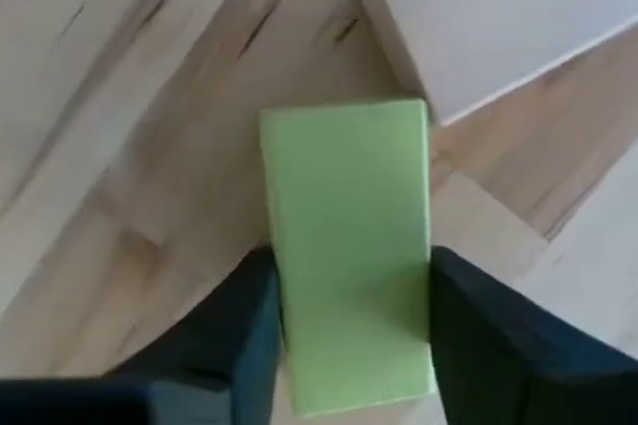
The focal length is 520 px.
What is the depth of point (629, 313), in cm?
11.3
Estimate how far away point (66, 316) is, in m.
0.098
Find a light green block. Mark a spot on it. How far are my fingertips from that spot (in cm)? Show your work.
Where the fingertips would meet: at (350, 271), depth ≈ 10.9 cm
Light green block: at (345, 150), depth ≈ 8.8 cm
Ahead = object depth - fingertip depth = 8.8 - 10.9 = -2.1 cm
Right of the fingertips ≈ -0.3 cm
Down from the fingertips ≈ -2.4 cm
Total distance = √(ahead² + right² + down²) = √((-2.1)² + (-0.3)² + (-2.4)²) = 3.2 cm
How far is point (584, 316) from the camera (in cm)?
11.2
